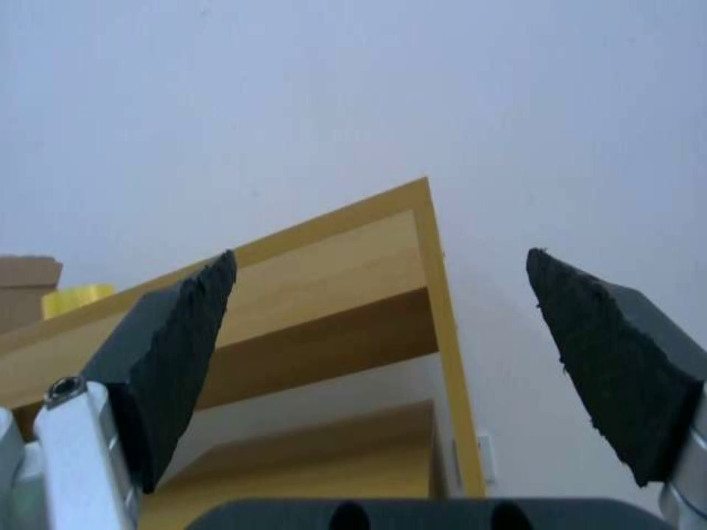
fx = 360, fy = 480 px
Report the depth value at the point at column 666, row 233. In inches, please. That's 31.2 in.
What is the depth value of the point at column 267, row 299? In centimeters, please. Close to 44.8 cm.
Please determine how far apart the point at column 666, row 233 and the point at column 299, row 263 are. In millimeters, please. 838 mm or so.
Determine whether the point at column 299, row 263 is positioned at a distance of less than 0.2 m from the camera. no
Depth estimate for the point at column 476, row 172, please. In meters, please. It's 0.889 m away.
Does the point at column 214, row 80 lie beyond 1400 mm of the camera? no
